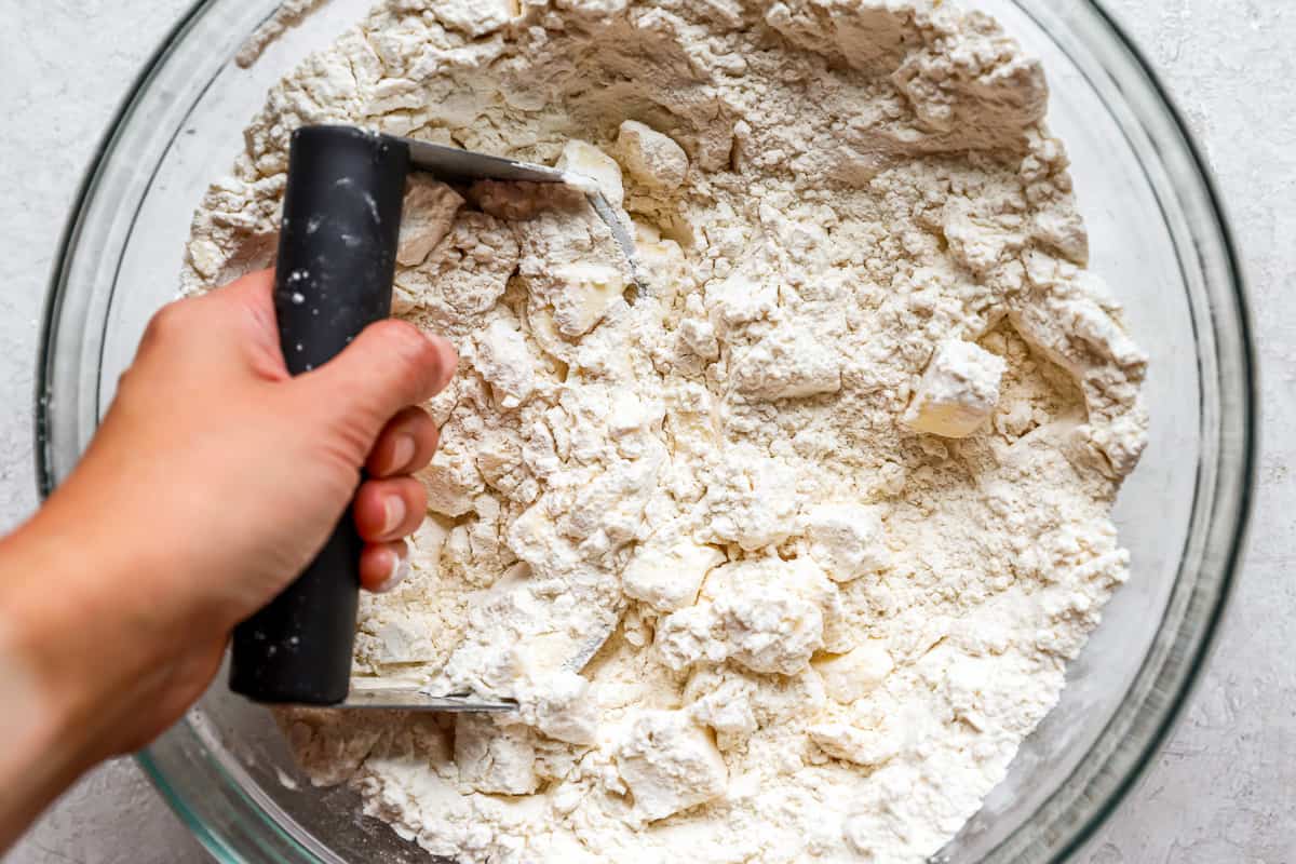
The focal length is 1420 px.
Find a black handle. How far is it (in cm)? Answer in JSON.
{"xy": [311, 336], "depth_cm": 25.9}
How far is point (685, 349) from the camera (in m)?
0.316
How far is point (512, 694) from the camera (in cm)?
30.0
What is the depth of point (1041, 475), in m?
0.303
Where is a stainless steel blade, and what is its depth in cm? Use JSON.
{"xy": [520, 173], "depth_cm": 30.4}
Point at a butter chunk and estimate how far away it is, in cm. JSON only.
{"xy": [670, 765], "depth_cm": 29.8}
